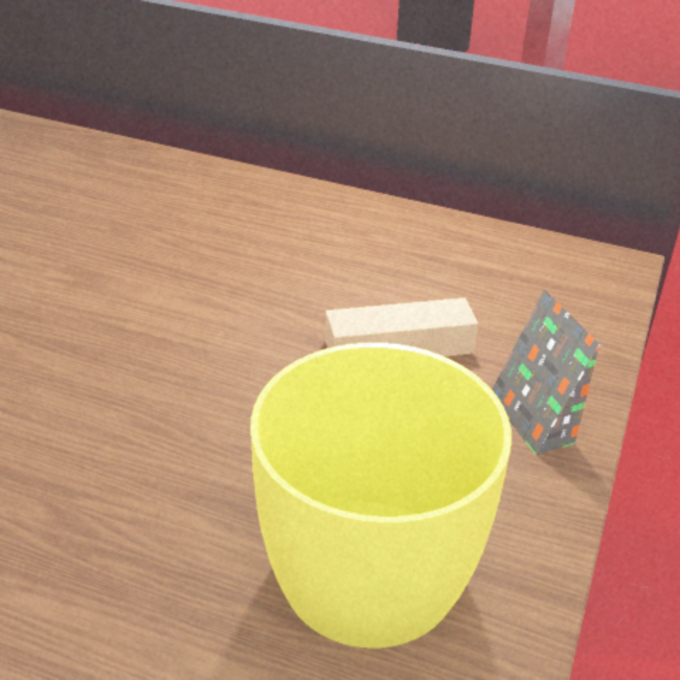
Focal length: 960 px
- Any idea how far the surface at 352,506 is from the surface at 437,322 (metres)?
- Roughly 0.239 m
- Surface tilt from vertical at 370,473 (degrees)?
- Roughly 12 deg
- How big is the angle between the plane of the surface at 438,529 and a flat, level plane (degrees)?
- Roughly 90 deg
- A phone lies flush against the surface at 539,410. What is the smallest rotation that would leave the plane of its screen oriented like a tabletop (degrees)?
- Roughly 70 deg
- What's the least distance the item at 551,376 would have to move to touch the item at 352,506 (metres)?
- Roughly 0.132 m
